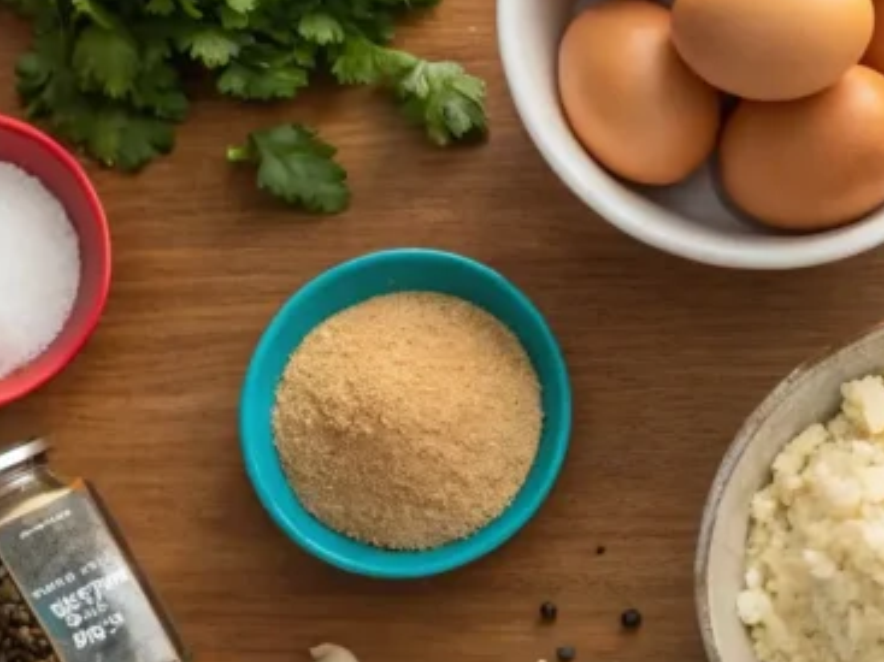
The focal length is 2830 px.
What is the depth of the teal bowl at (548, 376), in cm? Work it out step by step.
Endpoints: (236, 414), (572, 414)
Real span ≈ 10.0 cm
Span in pixels = 572 - 236 = 336 px
Distance = focal length × real span / span in pixels = 2830 × 10.0 / 336 = 84.2 cm
